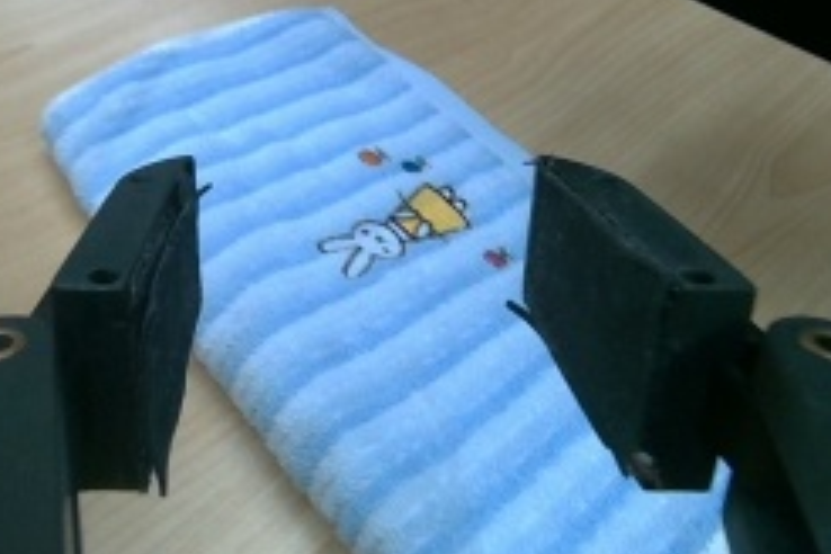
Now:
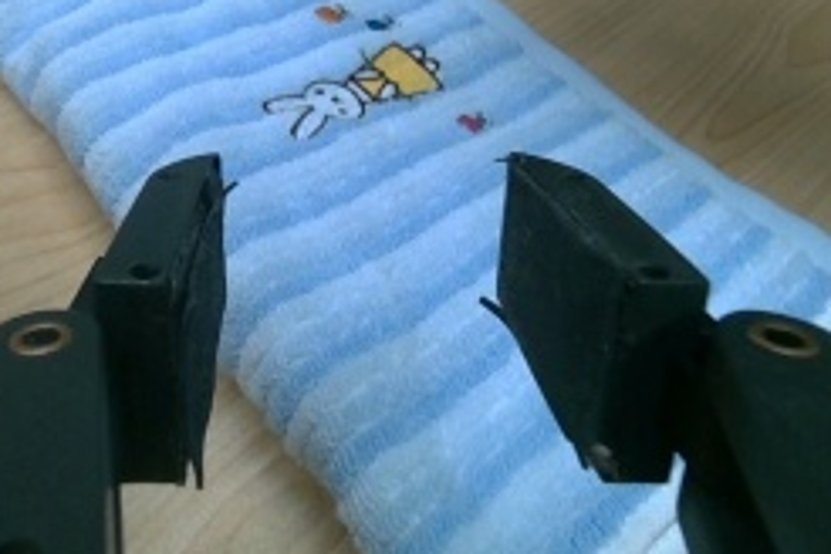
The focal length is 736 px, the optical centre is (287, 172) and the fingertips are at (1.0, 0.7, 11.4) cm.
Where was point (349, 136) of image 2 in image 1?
[393, 274]
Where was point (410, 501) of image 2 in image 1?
out of view
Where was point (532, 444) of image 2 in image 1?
[559, 553]
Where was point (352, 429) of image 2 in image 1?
[411, 543]
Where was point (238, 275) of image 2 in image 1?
[310, 406]
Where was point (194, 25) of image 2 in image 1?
[254, 170]
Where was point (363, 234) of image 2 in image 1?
[409, 365]
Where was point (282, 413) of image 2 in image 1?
[352, 528]
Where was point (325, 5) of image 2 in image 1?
[366, 148]
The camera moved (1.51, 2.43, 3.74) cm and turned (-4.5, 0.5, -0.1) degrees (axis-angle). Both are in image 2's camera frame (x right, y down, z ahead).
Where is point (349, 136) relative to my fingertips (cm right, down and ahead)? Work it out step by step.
In image 1: (393, 274)
Lens distortion: small
With the camera's turn undone = (393, 274) rotated by (4.5, -0.5, 0.1) degrees = (386, 216)
Shift in y = 216 - 136 = 80 px
Pixels from centre = 216 - 172 = 44 px
Depth = (focal length * move down - pixels from centre * move ahead) / shift = (736 * 2.43 - 44 * 3.74) / 80 = (1788.48 - 164.56) / 80 = 1623.92 / 80 = 20.3 cm
Right of the camera = (x - centre x) * depth / focal length = (349 - 287) * 20.3 / 736 = 1.7 cm
Down from the camera = (y - centre y) * depth / focal length = (136 - 172) * 20.3 / 736 = -1.0 cm
From the fingertips = (right, down, depth) - fingertips = (1.7, -1.0, 20.3) - (1.0, 0.7, 11.4) = (0.7, -1.7, 8.9) cm
Between the fingers? no
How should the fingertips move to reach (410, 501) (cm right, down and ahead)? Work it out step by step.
In image 1: out of view, so can't triangulate
Estimated depth ~ 14.2 cm
Right of the camera = (x - centre x) * depth / focal length = (410 - 287) * 14.2 / 736 = 2.4 cm
Down from the camera = (y - centre y) * depth / focal length = (501 - 172) * 14.2 / 736 = 6.3 cm
From the fingertips = (right, down, depth) - fingertips = (2.4, 6.3, 14.2) - (1.0, 0.7, 11.4) = (1.4, 5.6, 2.8) cm
Between the fingers? no
